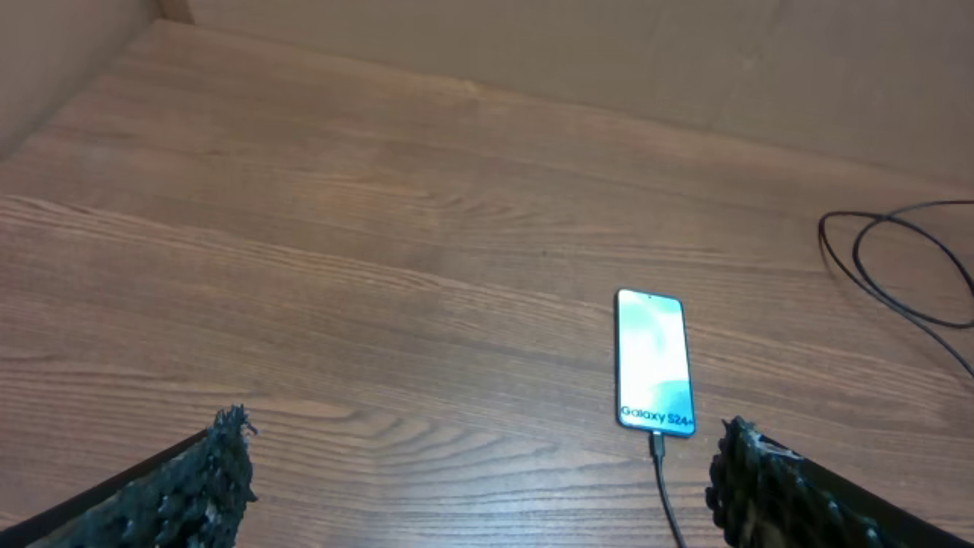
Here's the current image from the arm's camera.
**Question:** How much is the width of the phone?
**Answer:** ~77 mm

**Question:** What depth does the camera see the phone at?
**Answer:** ~487 mm

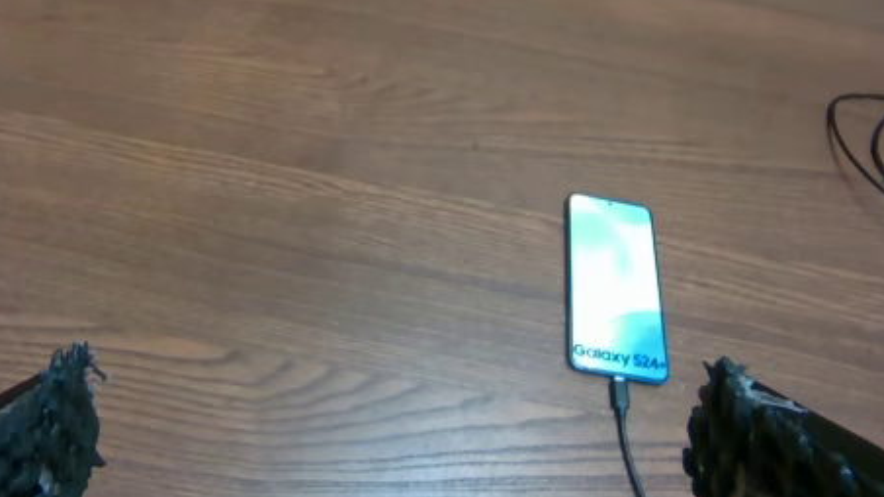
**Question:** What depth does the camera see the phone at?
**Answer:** ~487 mm

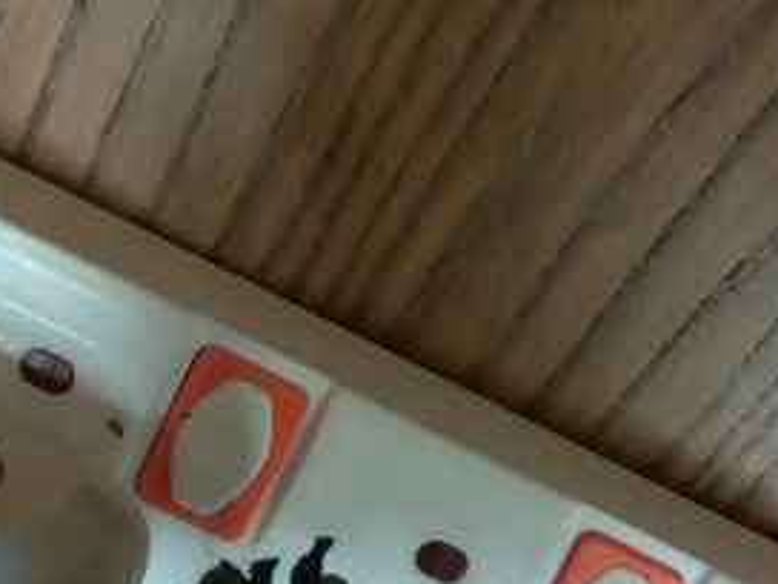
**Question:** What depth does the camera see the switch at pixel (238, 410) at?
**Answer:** ~115 mm

